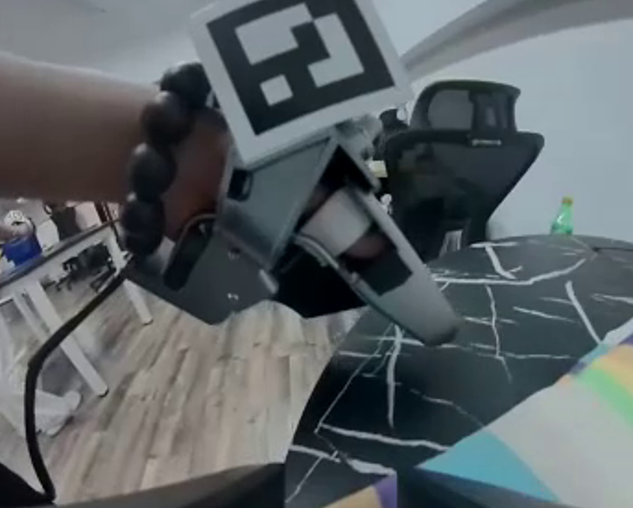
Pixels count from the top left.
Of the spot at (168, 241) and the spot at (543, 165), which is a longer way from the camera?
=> the spot at (543, 165)
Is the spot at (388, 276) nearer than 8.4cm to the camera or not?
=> no
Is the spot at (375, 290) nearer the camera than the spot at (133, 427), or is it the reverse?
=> the spot at (375, 290)
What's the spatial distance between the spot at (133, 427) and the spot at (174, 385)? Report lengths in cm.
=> 28.4cm
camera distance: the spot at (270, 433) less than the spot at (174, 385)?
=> yes
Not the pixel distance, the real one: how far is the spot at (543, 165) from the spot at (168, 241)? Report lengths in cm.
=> 132.6cm
